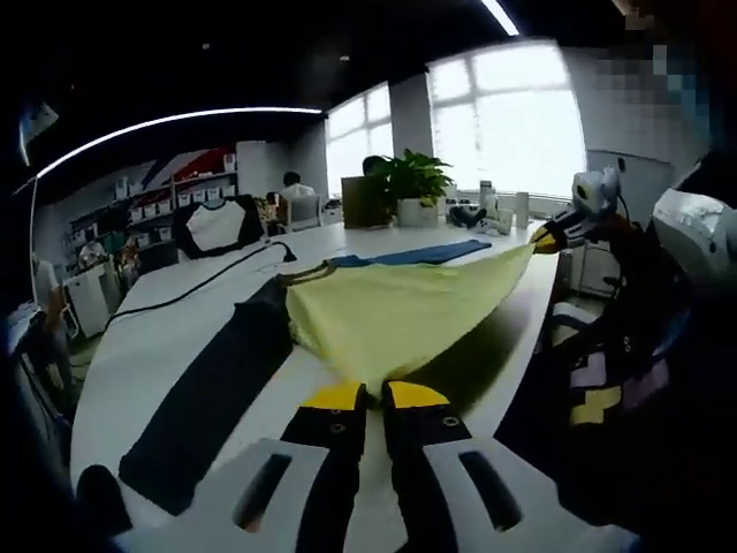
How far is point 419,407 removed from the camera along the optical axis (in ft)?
0.266

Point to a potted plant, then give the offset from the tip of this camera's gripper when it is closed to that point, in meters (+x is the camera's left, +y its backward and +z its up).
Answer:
[412,186], offset (-0.163, -0.891, 0.437)

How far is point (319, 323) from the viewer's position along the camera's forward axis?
0.919ft

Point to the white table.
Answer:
(150, 346)

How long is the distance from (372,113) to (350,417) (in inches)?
155.55

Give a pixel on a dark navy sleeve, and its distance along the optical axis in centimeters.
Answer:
(212,385), 18.5 centimeters

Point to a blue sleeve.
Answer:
[413,252]

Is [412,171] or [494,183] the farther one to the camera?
[494,183]

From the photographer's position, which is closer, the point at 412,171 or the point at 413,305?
the point at 413,305

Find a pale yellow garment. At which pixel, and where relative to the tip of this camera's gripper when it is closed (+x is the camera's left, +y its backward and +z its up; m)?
[397, 309], offset (-0.030, -0.183, 0.004)

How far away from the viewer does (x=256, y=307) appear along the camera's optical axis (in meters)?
0.323

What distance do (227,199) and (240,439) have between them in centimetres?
126.0

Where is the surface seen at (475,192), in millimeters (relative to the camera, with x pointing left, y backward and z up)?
(-1080, -2397, 882)

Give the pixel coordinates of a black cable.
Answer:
(207, 281)

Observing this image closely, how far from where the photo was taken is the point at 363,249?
27.83 inches

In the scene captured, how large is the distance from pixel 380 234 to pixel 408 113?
101.88 inches

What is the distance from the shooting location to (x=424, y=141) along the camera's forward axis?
2.616m

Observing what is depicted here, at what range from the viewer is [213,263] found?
72.0cm

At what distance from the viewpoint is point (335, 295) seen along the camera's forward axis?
0.368 m

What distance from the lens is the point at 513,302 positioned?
0.319 metres

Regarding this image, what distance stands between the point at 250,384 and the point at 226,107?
13.862ft

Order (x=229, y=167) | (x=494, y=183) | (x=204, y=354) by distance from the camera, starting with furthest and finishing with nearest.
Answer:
(x=229, y=167) → (x=494, y=183) → (x=204, y=354)

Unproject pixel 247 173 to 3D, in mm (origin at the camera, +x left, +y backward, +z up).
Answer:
(2796, -4363, 2158)
